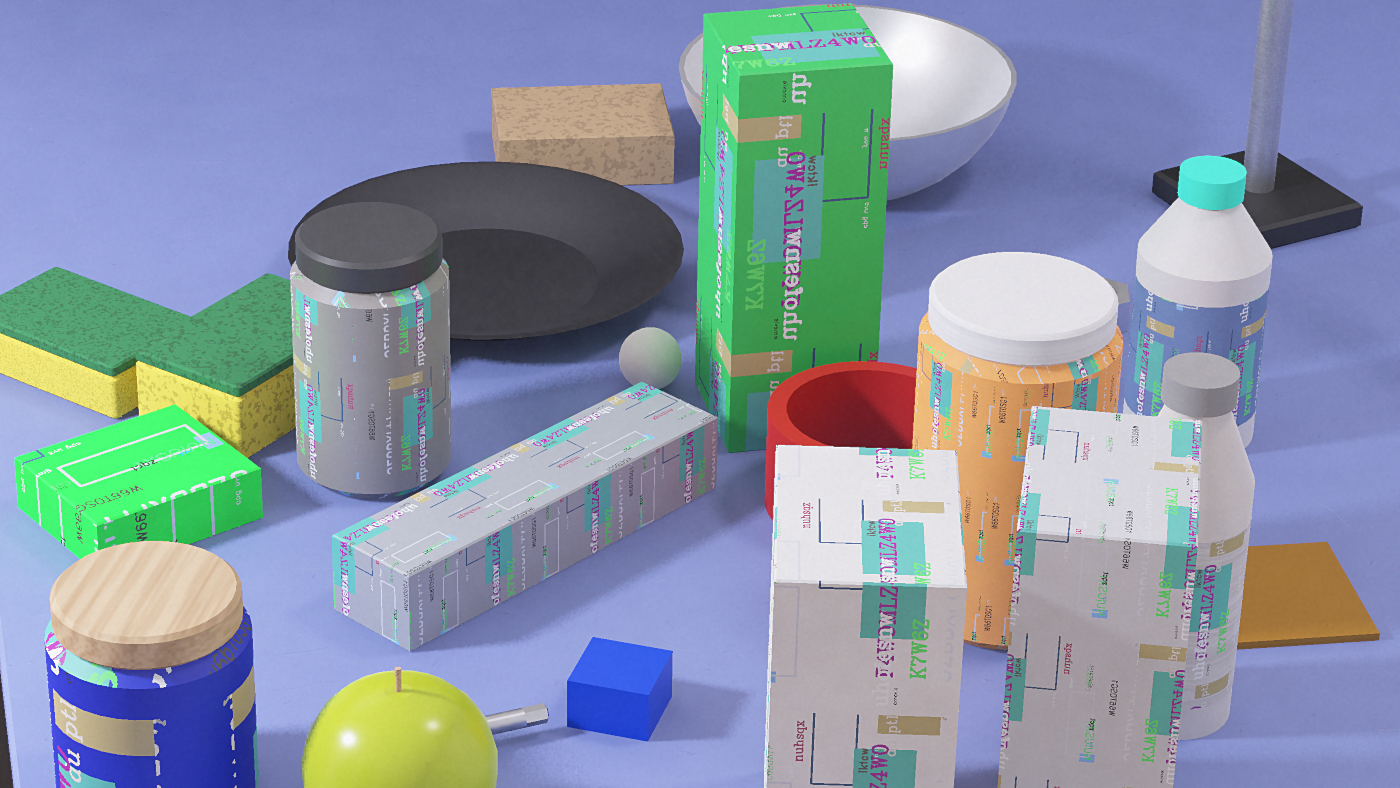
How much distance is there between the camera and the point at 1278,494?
1.659m

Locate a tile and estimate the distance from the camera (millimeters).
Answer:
(1300,599), 1573 millimeters

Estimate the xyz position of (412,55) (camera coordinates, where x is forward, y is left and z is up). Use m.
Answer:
(2.072, 0.165, 0.194)

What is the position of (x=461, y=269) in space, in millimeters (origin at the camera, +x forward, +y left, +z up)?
(1830, 121, 63)

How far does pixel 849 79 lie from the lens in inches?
63.01

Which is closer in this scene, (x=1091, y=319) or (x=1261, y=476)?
(x=1091, y=319)

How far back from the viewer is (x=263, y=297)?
1719 mm

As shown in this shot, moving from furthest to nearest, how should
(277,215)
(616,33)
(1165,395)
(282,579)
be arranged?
1. (616,33)
2. (277,215)
3. (282,579)
4. (1165,395)

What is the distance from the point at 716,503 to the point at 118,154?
1.570ft

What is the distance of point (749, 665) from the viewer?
152.5 centimetres

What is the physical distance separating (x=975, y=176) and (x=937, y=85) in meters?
0.063

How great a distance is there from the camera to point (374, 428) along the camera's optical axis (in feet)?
5.293

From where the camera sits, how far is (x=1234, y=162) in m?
1.653

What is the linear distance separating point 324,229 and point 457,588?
18.2cm

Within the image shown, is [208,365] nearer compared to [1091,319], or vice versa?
[1091,319]

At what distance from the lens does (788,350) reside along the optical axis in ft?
5.448

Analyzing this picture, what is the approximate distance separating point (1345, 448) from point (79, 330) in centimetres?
59.9

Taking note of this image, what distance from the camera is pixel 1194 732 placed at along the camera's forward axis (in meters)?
1.482
